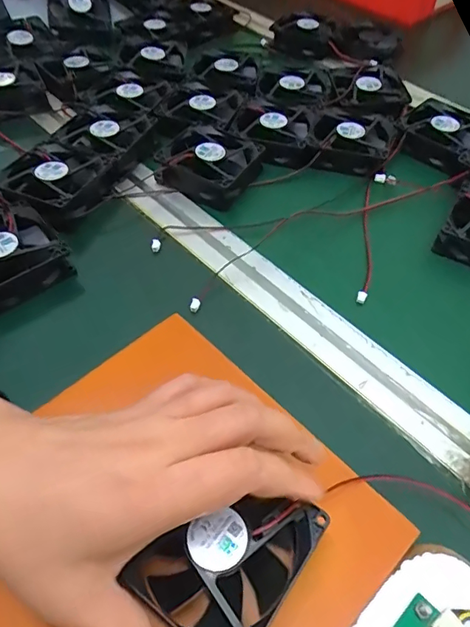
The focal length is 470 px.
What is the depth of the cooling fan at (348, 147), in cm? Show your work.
Endpoints: (309, 134), (398, 134)
Actual size ~ 9.2 cm
Size in the image = 398 - 309 = 89 px
Depth = focal length * actual size / size in the image = 470 * 9.2 / 89 = 48.6 cm
